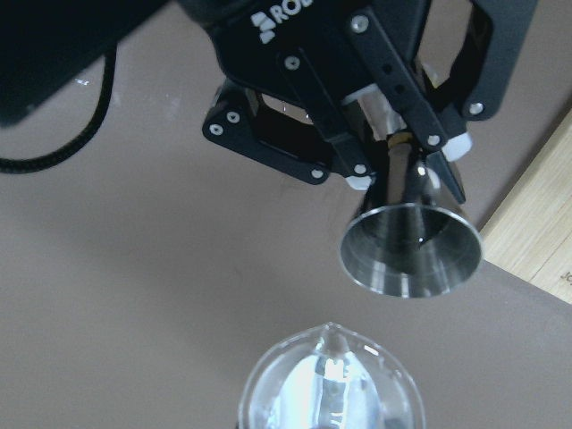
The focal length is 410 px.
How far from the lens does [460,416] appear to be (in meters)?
0.497

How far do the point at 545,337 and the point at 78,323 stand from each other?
56.3cm

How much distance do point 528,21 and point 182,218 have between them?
0.391 metres

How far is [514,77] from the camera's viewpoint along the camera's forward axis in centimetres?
36.5

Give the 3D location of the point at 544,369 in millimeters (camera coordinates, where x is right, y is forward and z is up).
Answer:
(286, 457, -174)

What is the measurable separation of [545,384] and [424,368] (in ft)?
0.437

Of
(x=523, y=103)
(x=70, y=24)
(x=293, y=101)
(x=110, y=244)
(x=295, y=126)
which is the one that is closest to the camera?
(x=70, y=24)

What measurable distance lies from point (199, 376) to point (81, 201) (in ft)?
0.876

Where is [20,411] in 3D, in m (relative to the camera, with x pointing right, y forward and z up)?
(-0.405, 0.623, -0.301)

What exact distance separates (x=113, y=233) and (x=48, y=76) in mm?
412

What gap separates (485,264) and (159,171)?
0.360 metres

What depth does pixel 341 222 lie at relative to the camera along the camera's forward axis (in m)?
0.438

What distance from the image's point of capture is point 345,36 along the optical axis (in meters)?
0.151

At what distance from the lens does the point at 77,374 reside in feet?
1.889

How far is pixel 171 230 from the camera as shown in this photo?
1.556 feet

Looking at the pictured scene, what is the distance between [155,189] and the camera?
0.460 metres

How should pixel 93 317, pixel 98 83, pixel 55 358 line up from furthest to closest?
1. pixel 55 358
2. pixel 93 317
3. pixel 98 83

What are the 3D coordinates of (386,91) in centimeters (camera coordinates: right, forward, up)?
(3.9, 16.2, 4.8)

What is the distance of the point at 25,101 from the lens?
0.348 ft

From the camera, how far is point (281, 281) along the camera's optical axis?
47.4 cm

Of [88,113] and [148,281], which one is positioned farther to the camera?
[148,281]

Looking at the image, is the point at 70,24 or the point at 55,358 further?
the point at 55,358

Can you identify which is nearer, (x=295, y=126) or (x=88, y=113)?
(x=295, y=126)
